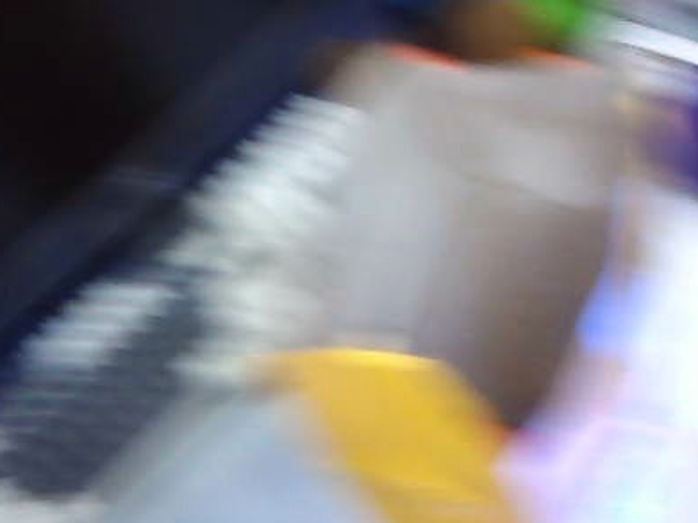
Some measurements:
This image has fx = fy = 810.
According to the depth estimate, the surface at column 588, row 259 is 0.352 meters from the camera.
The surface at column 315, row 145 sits 0.653 meters from the camera.
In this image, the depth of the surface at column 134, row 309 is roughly 0.607 meters.
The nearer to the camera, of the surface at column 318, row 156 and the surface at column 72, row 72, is the surface at column 72, row 72.
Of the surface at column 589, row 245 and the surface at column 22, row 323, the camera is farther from the surface at column 22, row 323.
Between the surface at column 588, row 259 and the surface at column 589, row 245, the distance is 0.010 meters.
